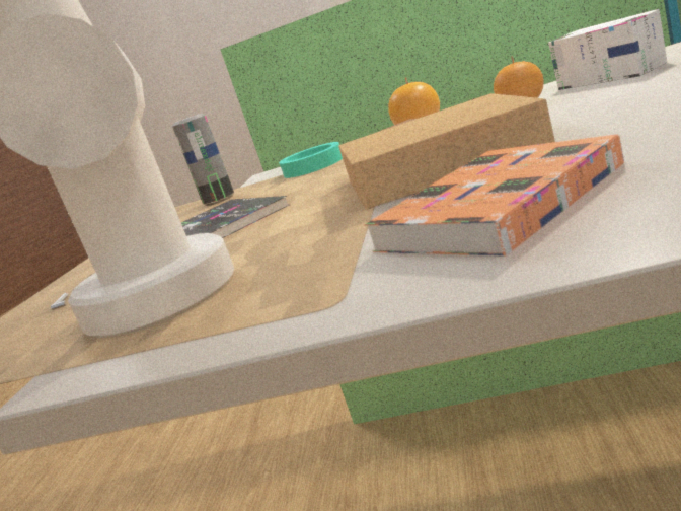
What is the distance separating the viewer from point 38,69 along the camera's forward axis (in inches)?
16.49

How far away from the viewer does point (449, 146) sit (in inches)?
23.34

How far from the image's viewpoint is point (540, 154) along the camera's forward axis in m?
0.499

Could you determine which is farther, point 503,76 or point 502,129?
point 503,76

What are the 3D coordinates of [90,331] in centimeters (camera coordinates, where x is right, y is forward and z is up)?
(-20.1, 48.2, -6.1)

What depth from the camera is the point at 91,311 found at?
0.469 meters

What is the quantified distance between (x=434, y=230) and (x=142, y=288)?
8.76 inches

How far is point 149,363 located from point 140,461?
127.5cm

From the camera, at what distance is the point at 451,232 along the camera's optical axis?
413 mm

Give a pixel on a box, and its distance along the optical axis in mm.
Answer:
[441,145], 592 mm

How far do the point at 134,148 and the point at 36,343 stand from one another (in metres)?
0.200

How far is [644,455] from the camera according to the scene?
3.486 feet

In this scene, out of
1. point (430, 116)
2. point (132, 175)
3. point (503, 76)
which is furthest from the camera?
point (503, 76)

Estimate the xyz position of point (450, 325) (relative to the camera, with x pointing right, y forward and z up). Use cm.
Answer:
(6.0, 33.8, -3.8)

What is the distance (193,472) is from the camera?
141.4cm

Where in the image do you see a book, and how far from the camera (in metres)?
(497, 199), 0.423 metres

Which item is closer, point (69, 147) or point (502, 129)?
point (69, 147)

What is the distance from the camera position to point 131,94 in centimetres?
43.8

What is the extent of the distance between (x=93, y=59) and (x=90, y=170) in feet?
0.272
